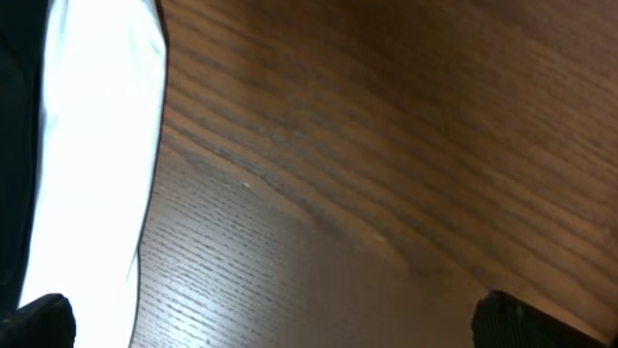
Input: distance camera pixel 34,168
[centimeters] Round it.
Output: 21 cm
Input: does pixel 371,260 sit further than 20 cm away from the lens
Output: Yep
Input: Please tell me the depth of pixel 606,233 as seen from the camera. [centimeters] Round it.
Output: 25 cm
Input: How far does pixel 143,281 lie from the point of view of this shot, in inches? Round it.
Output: 9 in
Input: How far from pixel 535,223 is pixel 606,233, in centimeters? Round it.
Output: 4 cm
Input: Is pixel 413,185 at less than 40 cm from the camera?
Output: Yep
